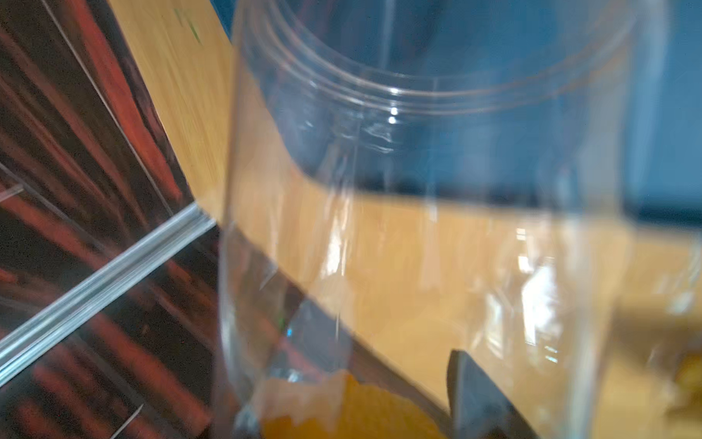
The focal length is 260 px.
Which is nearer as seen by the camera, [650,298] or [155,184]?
[650,298]

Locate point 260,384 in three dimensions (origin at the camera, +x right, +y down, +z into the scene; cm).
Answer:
(-2.6, 4.5, 7.7)

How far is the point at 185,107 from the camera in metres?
0.274

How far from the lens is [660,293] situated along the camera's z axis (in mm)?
122

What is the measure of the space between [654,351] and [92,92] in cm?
54.3

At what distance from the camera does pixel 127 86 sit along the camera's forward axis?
1.085 ft

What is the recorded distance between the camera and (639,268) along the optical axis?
0.120m

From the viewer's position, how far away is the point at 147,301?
508mm

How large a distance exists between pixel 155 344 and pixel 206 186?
12.24 inches

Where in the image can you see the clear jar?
(423, 266)

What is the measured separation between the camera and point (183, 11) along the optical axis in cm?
19.1

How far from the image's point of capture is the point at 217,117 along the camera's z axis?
0.252 meters

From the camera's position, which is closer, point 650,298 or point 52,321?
point 650,298

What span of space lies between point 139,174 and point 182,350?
0.295 m

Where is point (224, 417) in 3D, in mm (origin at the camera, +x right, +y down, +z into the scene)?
(-33, 49, 70)

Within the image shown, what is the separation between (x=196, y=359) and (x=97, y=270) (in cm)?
21.6

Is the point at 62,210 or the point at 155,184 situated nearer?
the point at 62,210

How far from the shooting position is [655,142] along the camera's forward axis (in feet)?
0.287
